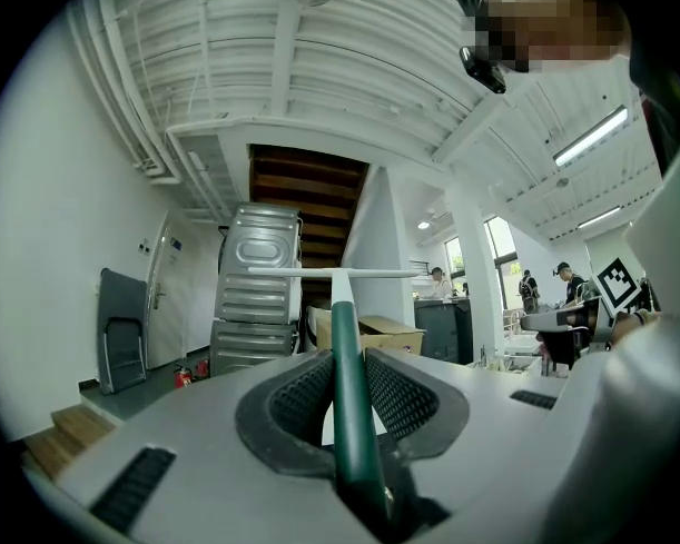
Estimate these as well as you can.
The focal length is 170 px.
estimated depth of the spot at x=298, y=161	150.1 centimeters
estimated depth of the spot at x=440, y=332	131.5 centimeters
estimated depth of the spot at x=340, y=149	133.2 centimeters
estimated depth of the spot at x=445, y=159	140.6 centimeters
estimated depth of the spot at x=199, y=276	237.3 centimeters
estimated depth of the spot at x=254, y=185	156.0 centimeters
